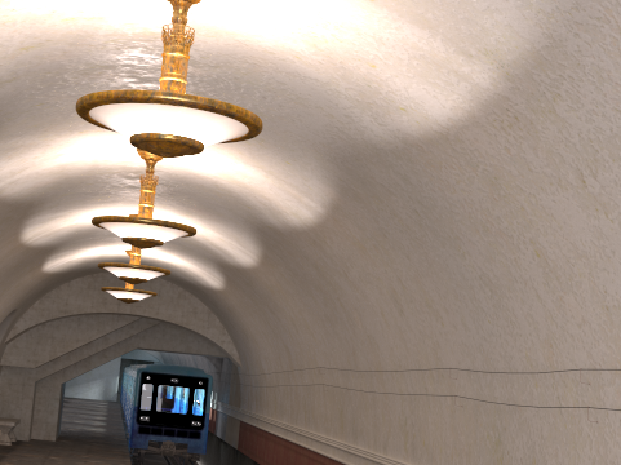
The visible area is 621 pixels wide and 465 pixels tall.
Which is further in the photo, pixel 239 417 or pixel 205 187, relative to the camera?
pixel 239 417

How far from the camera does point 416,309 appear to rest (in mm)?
10216

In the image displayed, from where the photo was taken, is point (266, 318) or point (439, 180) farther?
point (266, 318)

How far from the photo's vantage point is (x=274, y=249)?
46.1 feet

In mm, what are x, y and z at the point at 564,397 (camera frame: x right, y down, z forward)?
(1635, 1065, 7476)

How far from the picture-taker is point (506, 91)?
598cm

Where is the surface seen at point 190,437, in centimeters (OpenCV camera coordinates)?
(-335, 571, 3156)

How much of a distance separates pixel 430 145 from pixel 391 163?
85 centimetres

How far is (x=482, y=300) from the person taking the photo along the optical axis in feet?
27.8

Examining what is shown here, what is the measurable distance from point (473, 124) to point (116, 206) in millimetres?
8856

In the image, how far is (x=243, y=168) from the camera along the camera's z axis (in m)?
10.9

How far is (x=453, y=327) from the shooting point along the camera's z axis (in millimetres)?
9389

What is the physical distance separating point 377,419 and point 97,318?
1409 centimetres

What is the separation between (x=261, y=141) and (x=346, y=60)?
2798mm

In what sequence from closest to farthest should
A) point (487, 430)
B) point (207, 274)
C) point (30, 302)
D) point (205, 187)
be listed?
point (487, 430)
point (205, 187)
point (207, 274)
point (30, 302)

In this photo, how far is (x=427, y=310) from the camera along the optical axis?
9.90 metres

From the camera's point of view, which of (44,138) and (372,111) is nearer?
(372,111)

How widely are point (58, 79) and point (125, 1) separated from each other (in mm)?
1670

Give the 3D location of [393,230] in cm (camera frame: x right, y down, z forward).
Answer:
(67, -1, 947)

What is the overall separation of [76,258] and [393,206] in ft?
41.7

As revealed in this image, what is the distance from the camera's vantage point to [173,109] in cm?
577

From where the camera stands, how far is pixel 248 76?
790cm

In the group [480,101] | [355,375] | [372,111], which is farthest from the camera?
[355,375]
